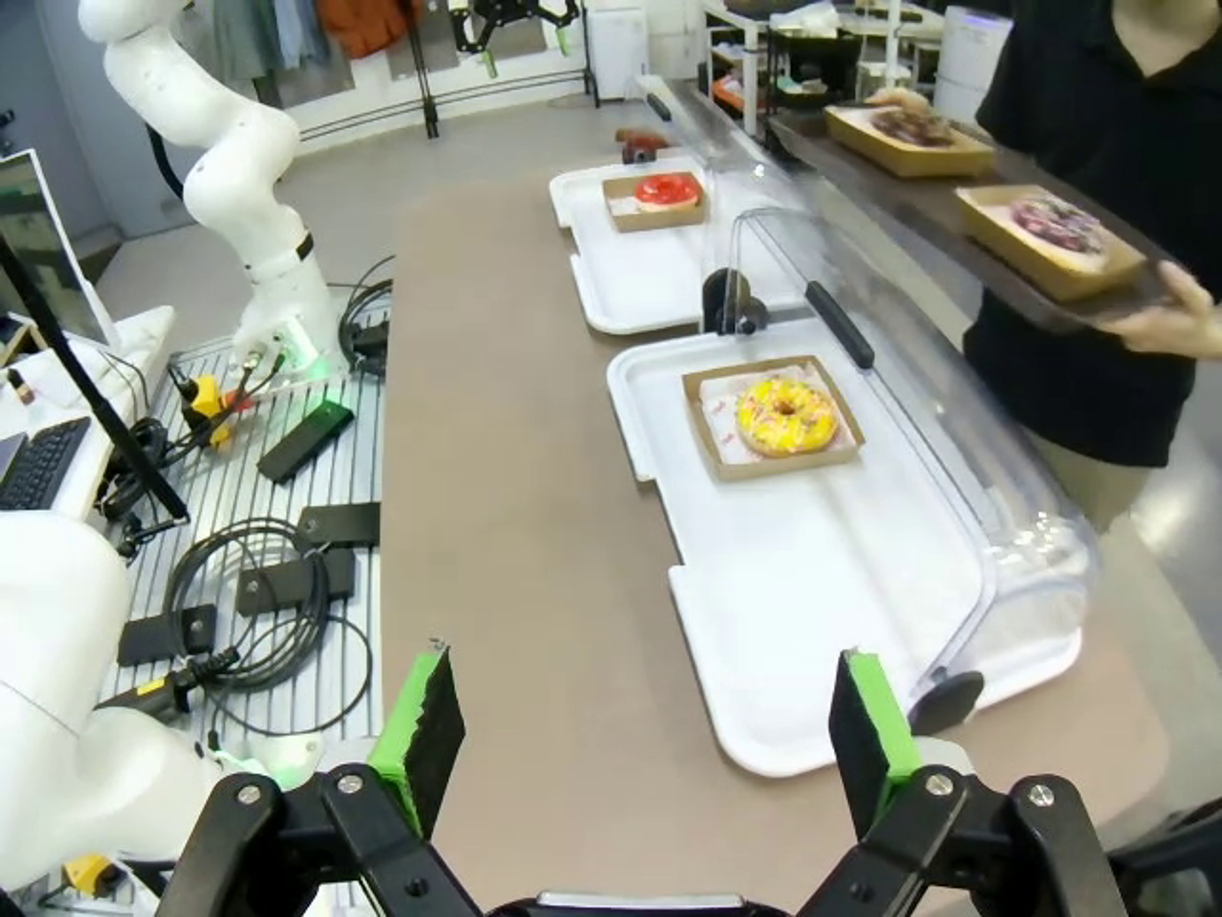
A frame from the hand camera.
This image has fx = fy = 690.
The cardboard tray seen at (829,457) lies at roughly 0.602 m from the camera.
Edge to edge, the yellow donut spans 0.091 m.
The cardboard tray seen at (829,457) is approximately 0.149 m in width.
Seen from the camera, the yellow donut lies at a depth of 0.620 m.
